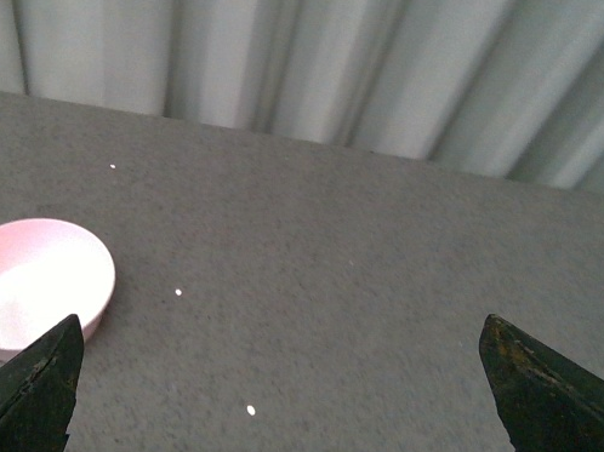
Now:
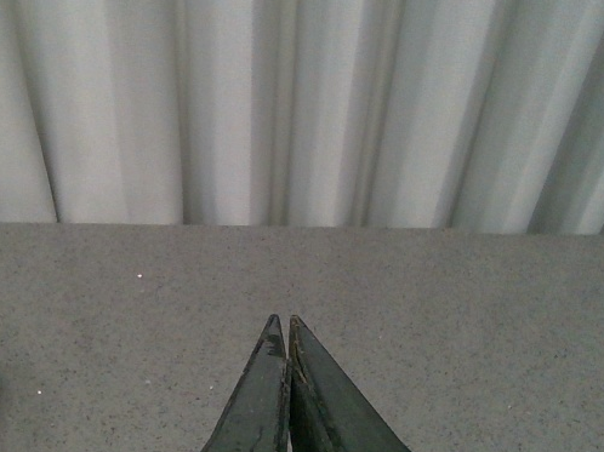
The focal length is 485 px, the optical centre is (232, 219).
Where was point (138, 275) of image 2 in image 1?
[111, 165]
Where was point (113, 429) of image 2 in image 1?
hidden
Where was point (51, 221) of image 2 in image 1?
[18, 92]
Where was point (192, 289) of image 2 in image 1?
[167, 188]
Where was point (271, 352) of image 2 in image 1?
on the gripper
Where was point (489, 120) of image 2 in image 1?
[500, 56]
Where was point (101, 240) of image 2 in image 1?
[73, 122]
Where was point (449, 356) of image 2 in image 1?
[413, 290]
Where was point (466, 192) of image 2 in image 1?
[457, 127]
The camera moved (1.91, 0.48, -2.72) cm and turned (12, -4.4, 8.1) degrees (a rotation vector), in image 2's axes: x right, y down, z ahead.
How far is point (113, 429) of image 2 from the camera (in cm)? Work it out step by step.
In image 1: hidden, so can't triangulate
Depth by eye ≈ 39.8 cm
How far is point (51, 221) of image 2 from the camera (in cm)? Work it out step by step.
In image 1: (18, 92)
Lens distortion: small
Without the rotation = (18, 92) rotated by (-12, 4.4, -8.1) degrees = (58, 225)
Parallax in x = 58 - 51 = 7 px, too small to triangulate
Depth by eye ≈ 67.7 cm
